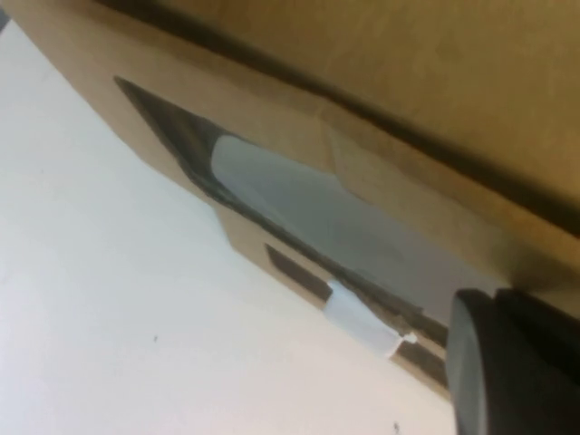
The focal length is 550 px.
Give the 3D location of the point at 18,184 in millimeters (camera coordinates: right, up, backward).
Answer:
(-242, 36, -506)

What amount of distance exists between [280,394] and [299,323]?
0.05 metres

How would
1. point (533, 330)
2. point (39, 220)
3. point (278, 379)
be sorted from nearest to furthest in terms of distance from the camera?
point (533, 330) → point (278, 379) → point (39, 220)

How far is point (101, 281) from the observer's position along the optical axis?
44.4cm

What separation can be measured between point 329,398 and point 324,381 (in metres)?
0.01

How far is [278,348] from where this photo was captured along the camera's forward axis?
0.39 meters

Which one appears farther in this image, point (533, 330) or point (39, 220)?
point (39, 220)

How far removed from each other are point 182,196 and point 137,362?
0.455ft

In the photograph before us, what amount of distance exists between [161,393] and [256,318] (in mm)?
86

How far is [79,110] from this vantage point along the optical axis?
528mm

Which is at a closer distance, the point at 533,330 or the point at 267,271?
the point at 533,330

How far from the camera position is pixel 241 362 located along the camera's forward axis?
15.39 inches

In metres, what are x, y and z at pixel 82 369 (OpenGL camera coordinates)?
(-0.150, -0.110, -0.416)

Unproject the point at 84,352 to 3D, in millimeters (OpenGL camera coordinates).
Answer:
(-151, -99, -421)

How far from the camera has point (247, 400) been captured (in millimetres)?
378

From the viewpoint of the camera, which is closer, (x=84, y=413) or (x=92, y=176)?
(x=84, y=413)

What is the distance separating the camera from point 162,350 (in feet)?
1.34

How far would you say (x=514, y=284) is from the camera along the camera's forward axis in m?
0.11

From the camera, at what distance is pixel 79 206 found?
480 millimetres

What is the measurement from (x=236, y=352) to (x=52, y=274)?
178mm

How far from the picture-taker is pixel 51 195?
49.2 cm

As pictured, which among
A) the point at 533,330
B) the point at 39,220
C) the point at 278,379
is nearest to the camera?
the point at 533,330

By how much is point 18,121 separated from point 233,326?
1.030 ft
